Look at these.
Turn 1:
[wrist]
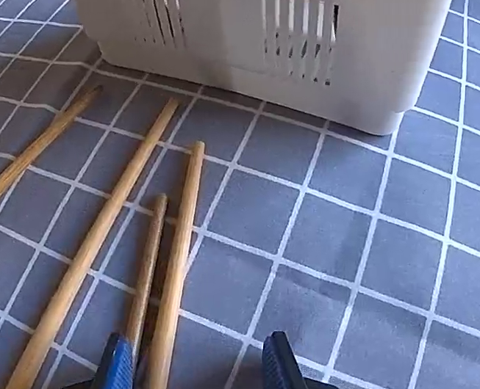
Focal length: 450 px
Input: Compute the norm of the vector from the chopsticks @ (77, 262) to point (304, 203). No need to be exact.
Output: 78 millimeters
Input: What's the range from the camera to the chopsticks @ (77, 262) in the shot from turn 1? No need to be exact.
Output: 141 millimeters
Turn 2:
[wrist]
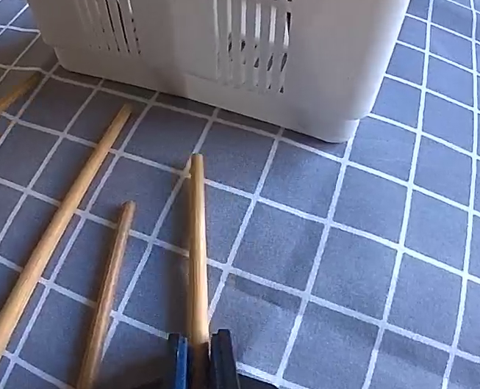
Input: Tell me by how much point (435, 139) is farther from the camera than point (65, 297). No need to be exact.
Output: 37 millimeters
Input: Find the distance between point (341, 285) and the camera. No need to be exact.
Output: 139 millimeters
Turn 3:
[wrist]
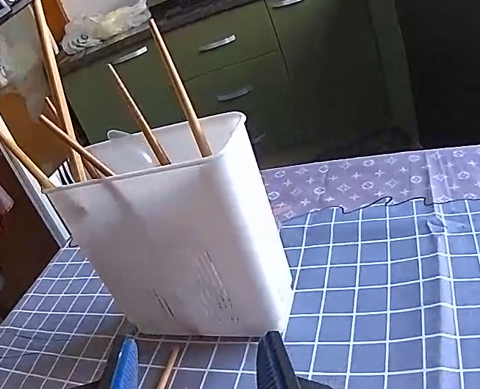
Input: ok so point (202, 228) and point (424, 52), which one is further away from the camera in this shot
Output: point (424, 52)
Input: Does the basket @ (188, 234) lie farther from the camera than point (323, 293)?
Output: no
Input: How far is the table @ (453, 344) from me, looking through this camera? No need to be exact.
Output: 271 millimeters
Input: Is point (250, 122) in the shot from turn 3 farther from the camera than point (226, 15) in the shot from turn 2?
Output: yes
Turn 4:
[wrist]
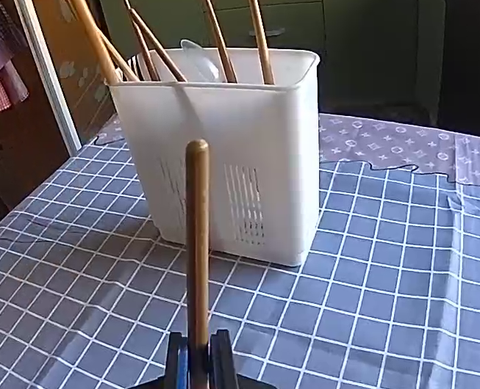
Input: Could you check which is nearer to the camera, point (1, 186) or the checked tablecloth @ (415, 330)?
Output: the checked tablecloth @ (415, 330)
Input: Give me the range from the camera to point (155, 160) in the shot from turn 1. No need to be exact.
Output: 164 millimeters
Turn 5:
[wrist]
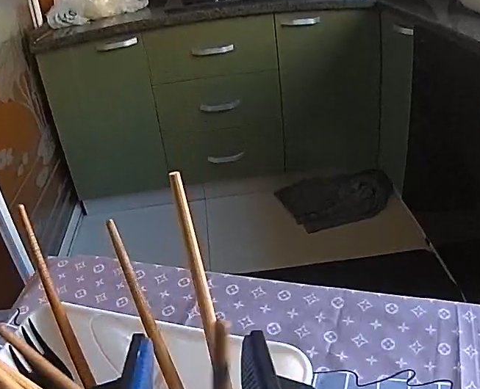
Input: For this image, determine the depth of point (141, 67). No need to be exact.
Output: 1574 millimeters
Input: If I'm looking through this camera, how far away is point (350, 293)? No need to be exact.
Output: 421 millimeters
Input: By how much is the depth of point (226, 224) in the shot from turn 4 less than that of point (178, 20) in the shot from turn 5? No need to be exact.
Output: 1145 millimeters
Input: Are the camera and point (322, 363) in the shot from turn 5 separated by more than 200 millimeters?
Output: yes
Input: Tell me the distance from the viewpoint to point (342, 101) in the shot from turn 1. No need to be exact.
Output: 157 millimeters
